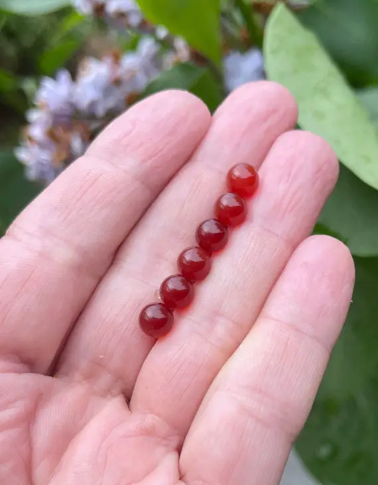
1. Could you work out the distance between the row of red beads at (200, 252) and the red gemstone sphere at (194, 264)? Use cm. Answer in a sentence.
The 3D distance between the row of red beads at (200, 252) and the red gemstone sphere at (194, 264) comes to 0.3 centimeters.
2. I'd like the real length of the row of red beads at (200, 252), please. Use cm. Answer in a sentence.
At its longest, the row of red beads at (200, 252) measures roughly 3.8 centimeters.
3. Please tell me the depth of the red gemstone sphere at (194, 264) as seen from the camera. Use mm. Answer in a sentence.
In camera coordinates, the red gemstone sphere at (194, 264) has a depth of 156 millimeters.
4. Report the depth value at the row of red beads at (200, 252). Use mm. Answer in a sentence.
From the viewpoint of this photo, the row of red beads at (200, 252) is 157 millimeters away.
